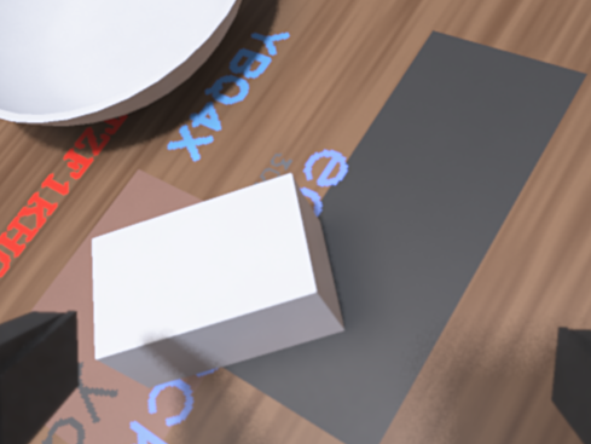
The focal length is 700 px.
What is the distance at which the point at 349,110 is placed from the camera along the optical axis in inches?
9.59

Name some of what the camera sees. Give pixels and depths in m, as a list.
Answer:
- block [213,284]: 0.192 m
- bowl [92,21]: 0.302 m

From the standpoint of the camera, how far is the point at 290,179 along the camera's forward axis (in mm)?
200

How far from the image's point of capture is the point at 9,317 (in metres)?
0.25

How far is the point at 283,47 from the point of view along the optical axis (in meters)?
0.27

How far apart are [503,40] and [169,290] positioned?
0.14 meters

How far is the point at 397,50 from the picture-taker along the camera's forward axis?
0.25 meters

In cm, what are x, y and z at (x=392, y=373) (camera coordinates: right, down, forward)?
(2.7, 4.2, 19.6)

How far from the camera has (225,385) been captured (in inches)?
8.27

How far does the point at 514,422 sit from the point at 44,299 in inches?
6.29

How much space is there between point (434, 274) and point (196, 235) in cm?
7.0

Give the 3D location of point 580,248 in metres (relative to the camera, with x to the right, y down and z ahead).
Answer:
(0.081, 0.008, 0.196)

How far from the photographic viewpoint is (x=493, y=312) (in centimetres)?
19.5

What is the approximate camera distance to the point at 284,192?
19.9 centimetres
